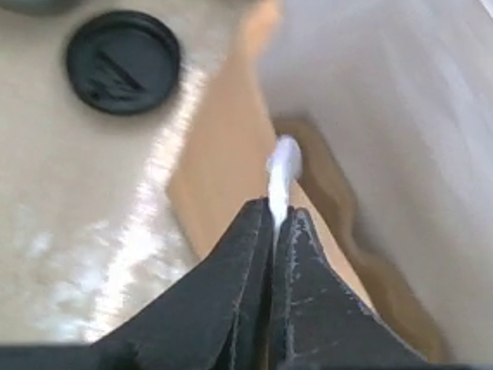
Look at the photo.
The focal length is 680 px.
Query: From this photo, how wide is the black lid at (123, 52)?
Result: 0.086 m
